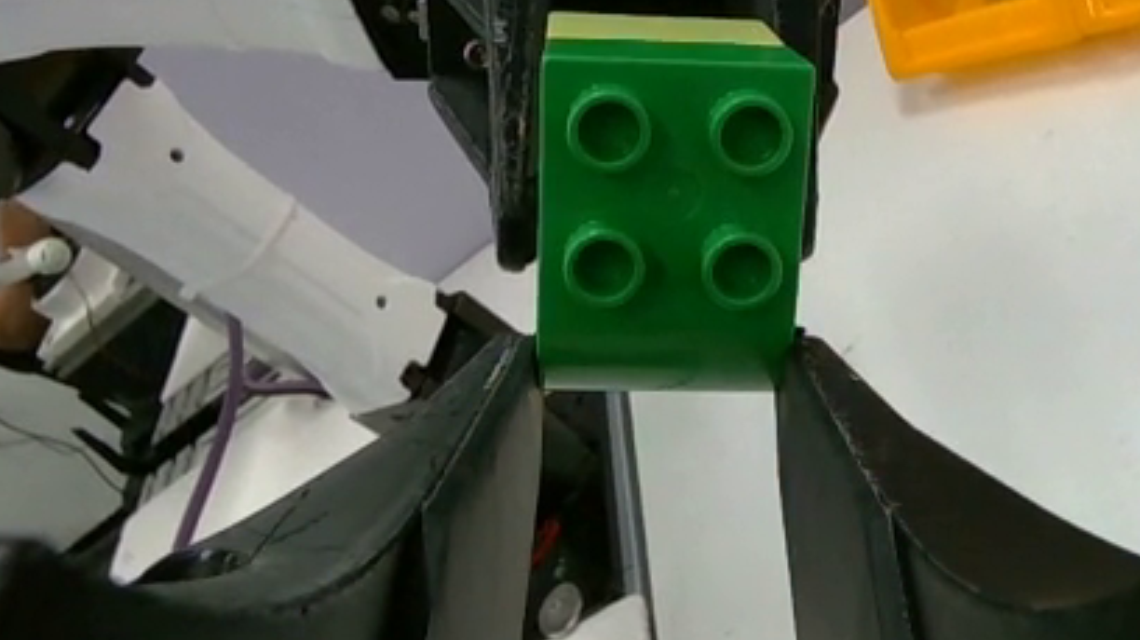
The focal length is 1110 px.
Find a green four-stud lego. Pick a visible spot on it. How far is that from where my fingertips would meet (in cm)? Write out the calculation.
Where the fingertips would meet: at (659, 357), depth ≈ 14.9 cm
Green four-stud lego: at (677, 121), depth ≈ 12.7 cm
Forward = object depth - fingertip depth = 12.7 - 14.9 = -2.2 cm
Right of the fingertips ≈ 0.2 cm
Down from the fingertips ≈ -3.0 cm
Total distance = √(forward² + right² + down²) = √((-2.2)² + 0.2² + (-3.0)²) = 3.7 cm
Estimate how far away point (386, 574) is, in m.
0.071
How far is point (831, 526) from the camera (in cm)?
9.4
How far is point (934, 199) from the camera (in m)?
0.607
